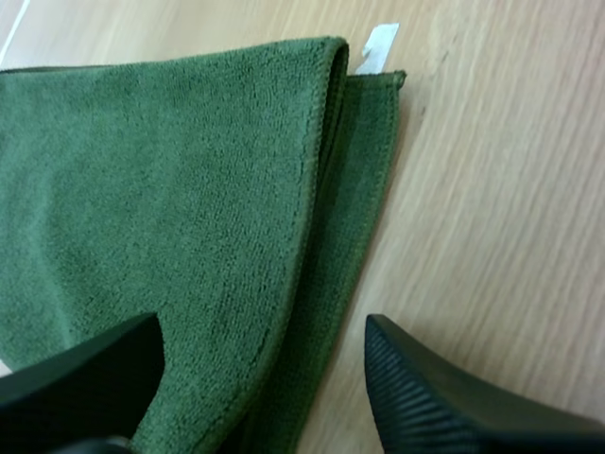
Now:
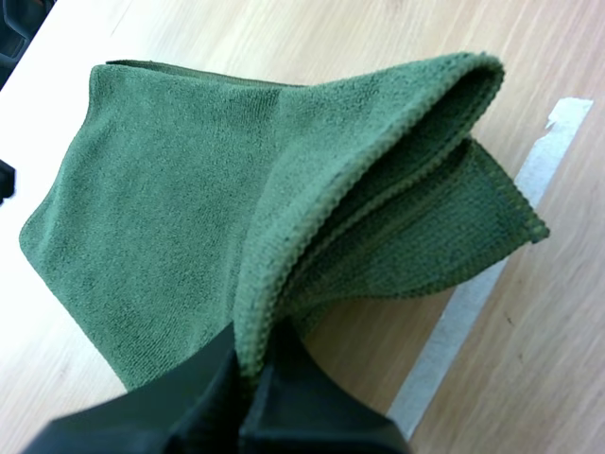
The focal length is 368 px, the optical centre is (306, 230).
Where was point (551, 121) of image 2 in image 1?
[368, 49]
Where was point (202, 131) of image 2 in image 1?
[75, 120]
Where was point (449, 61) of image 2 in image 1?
moved
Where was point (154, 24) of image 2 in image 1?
[45, 30]
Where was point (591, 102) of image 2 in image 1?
[397, 25]
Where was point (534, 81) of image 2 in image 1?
[354, 16]
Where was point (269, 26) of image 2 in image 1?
[142, 12]
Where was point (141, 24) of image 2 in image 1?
[33, 32]
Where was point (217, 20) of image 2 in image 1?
[98, 16]
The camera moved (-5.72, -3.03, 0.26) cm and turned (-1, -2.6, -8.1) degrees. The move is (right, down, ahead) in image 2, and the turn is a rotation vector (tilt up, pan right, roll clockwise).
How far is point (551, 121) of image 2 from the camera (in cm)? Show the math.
Match in image 1: (368, 49)
Lens distortion: small
Corrected for the turn = (368, 49) rotated by (1, 2.6, 8.1) degrees = (412, 51)
Disparity in x = 412 - 551 = -139 px
Pixels from centre = 412 - 306 = 106 px
Depth = (focal length × move right - pixels from centre × move ahead) / disparity = (368 × (-5.72) - 106 × 0.26) / (-139) = (-2104.96 - 27.56) / (-139) = -2132.52 / (-139) = 15.3 cm
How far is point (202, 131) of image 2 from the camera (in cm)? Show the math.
Match in image 1: (75, 120)
Lens distortion: small
Corrected for the turn = (75, 120) rotated by (1, 2.6, 8.1) degrees = (114, 86)
Disparity in x = 114 - 202 = -88 px
Pixels from centre = 114 - 306 = -192 px
Depth = (focal length × move right - pixels from centre × move ahead) / disparity = (368 × (-5.72) - (-192) × 0.26) / (-88) = (-2104.96 - (-49.92)) / (-88) = -2055.04 / (-88) = 23.4 cm
